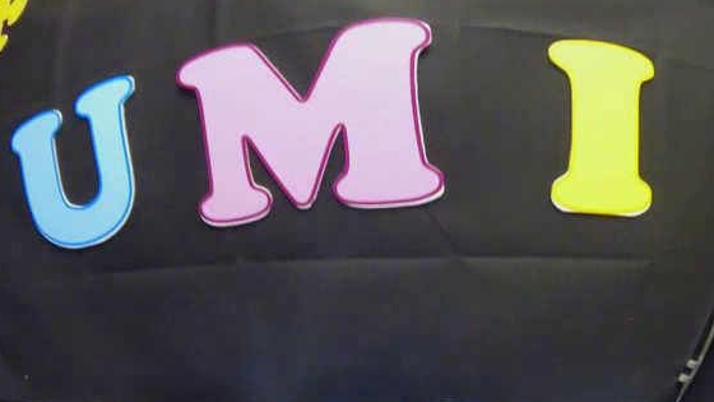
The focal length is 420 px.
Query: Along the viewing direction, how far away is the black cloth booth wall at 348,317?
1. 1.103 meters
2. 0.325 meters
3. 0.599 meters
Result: 3
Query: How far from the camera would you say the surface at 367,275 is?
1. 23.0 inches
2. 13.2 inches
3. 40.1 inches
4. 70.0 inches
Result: 1
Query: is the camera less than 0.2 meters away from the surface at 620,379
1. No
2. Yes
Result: 1
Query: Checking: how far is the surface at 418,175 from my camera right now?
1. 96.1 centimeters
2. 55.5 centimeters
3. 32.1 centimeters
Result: 2
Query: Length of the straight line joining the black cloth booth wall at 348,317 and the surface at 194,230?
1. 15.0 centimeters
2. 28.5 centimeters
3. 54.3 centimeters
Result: 2
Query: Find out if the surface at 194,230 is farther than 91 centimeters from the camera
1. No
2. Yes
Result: 1
